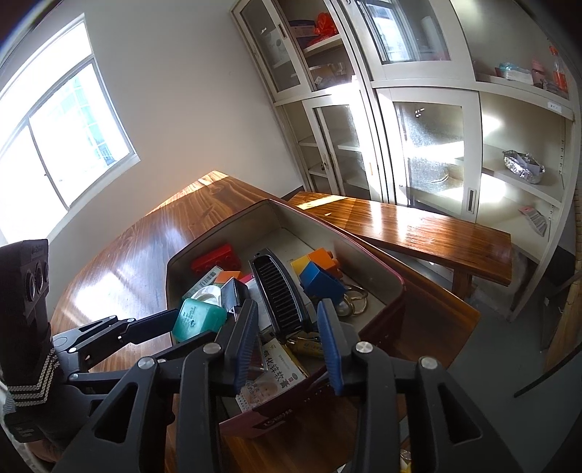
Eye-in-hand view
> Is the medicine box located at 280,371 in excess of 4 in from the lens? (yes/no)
Yes
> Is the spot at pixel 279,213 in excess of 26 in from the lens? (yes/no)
No
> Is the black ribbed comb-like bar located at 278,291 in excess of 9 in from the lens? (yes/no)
No
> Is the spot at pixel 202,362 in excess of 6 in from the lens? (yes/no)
No
